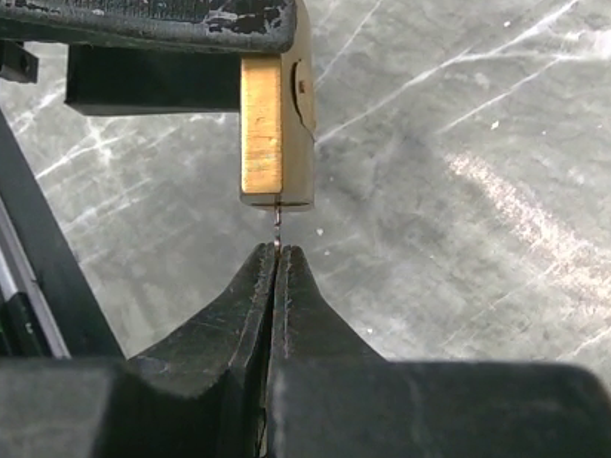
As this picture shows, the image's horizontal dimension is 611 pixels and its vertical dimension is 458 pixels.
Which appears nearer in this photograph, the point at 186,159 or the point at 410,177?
the point at 410,177

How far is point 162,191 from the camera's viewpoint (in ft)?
1.05

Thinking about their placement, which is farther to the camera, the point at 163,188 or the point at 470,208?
the point at 163,188

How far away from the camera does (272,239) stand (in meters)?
0.28

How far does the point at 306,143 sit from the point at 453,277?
120mm

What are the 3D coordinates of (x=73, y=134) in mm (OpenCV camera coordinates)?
(-151, -62, 373)

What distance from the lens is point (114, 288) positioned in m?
0.32

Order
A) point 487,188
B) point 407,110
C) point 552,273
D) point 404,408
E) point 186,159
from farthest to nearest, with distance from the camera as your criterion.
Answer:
point 186,159 > point 407,110 > point 487,188 > point 552,273 > point 404,408

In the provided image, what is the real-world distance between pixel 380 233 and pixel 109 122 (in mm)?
200

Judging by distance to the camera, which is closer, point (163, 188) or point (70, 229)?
point (163, 188)

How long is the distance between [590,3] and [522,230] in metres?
0.10

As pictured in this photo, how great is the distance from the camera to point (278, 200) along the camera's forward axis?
0.423 ft

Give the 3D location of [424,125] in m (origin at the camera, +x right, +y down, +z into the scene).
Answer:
(0.054, -0.047, 0.260)

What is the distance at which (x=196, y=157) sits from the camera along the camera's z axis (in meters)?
0.32

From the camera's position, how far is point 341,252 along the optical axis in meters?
0.26

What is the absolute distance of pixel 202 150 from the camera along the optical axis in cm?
31.8

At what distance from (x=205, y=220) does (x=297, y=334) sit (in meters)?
0.22

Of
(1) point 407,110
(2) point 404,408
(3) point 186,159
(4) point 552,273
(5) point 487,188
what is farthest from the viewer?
(3) point 186,159

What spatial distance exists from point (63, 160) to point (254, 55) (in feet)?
0.94

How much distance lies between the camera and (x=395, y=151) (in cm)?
26.3

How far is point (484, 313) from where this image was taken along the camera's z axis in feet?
0.74

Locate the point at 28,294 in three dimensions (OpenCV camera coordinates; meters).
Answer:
(-0.167, 0.039, 0.353)

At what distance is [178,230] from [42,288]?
4.18 inches
